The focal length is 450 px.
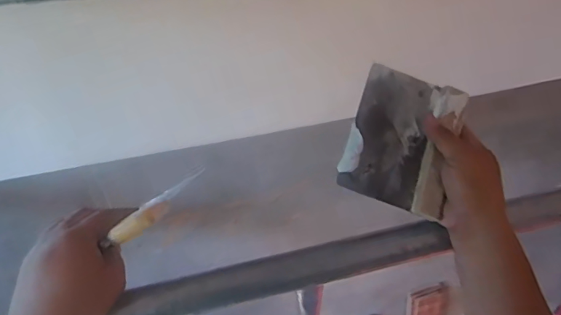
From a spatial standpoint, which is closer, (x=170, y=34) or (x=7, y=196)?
(x=170, y=34)

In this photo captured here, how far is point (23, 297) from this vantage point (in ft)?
1.279

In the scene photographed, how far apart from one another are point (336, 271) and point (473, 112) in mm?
1950

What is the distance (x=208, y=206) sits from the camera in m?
1.792

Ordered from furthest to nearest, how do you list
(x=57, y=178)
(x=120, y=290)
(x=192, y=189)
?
(x=192, y=189), (x=57, y=178), (x=120, y=290)

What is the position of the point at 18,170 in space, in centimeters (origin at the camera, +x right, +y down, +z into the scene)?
(-59.4, 3.0, 103.1)

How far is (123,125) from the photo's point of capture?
1.051m

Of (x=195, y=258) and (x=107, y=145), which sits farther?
(x=195, y=258)

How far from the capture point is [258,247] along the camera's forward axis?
6.260 ft

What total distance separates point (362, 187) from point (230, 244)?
147.9cm

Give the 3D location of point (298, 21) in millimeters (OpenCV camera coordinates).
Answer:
(39, -305, 1021)

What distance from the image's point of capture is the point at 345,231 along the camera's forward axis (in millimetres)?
1852

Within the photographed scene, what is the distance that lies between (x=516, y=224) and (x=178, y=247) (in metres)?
1.490

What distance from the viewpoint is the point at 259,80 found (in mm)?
1078

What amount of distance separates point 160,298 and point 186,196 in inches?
52.38

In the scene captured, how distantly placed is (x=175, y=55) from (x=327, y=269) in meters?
0.699

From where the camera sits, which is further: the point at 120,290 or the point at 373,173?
the point at 373,173

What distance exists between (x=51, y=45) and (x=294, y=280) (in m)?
0.755

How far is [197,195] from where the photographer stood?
1.763m

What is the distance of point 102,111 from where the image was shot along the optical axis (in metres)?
1.025

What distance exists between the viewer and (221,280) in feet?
1.481

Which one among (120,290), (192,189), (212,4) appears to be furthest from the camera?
(192,189)

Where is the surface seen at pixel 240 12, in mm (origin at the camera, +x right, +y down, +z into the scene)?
(-87, -317, 994)
